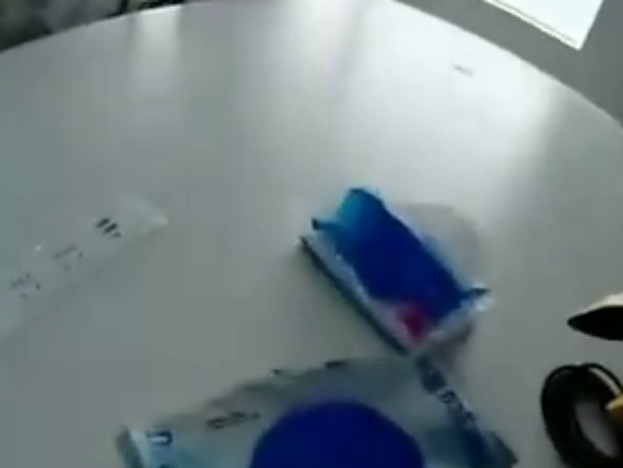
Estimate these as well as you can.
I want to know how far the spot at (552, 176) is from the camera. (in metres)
0.543
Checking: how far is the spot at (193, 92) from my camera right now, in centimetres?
52.2
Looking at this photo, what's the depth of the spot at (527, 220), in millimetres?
444
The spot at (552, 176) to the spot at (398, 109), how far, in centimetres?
22.9
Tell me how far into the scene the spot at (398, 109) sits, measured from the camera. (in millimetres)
569
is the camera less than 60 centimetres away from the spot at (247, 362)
Yep.
